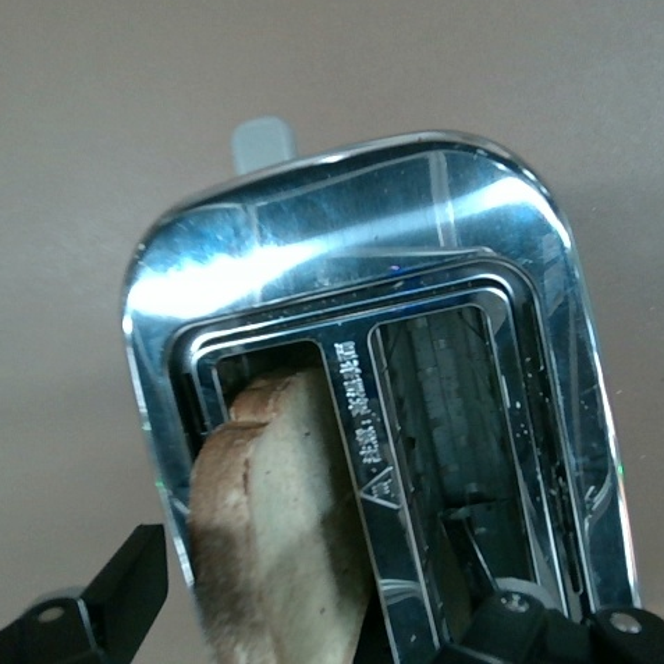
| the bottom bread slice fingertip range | 1.2 cm. |
